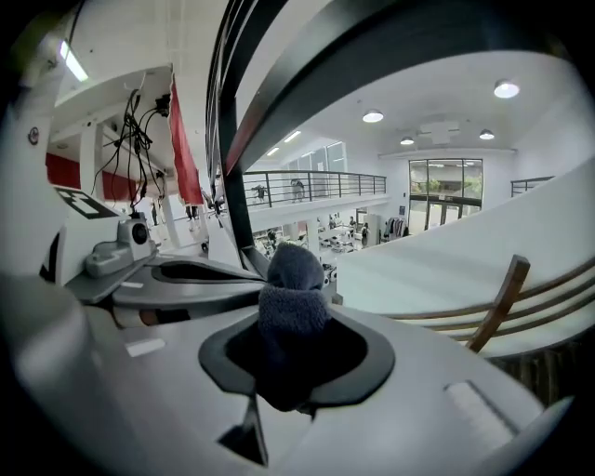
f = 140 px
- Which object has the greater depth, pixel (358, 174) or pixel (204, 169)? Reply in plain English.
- Farther: pixel (204, 169)
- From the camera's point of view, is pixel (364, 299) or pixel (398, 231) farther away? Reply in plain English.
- Pixel (398, 231), I'd say.
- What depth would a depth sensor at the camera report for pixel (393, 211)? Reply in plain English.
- 6.57 m from the camera.
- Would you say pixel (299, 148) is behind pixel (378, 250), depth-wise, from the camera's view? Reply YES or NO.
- YES.
